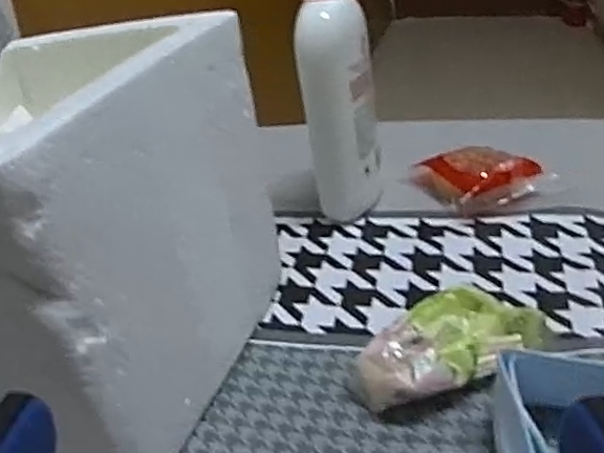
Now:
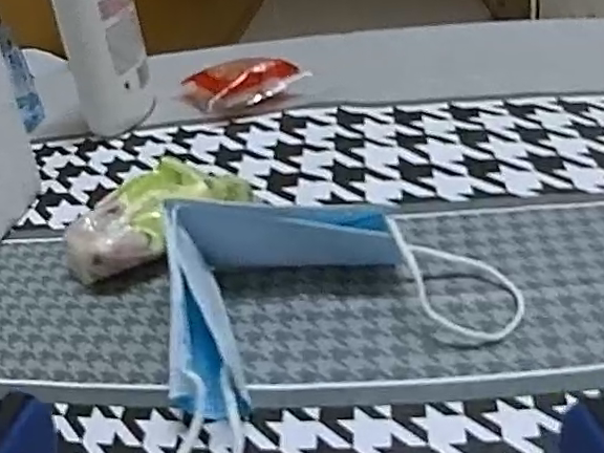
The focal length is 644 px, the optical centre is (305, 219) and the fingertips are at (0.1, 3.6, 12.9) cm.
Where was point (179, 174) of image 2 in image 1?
[474, 299]
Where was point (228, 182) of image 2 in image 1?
[513, 307]
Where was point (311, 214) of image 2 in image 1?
out of view
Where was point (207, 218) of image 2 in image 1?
[533, 368]
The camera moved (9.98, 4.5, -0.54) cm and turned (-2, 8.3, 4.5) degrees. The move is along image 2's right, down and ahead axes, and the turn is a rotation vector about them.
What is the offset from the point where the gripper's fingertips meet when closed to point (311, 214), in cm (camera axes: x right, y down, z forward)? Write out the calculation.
In image 1: out of view, so can't triangulate
Depth by eye ≈ 25.4 cm
Right of the camera = (x − centre x) × depth / focal length = (311 − 305) × 25.4 / 644 = 0.2 cm
Down from the camera = (y − centre y) × depth / focal length = (214 − 219) × 25.4 / 644 = -0.2 cm
Offset = (right, down, depth) − fingertips = (0.2, -0.2, 25.4) − (0.1, 3.6, 12.9) = (0.1, -3.8, 12.5) cm
Is that point where the fingertips would close? no
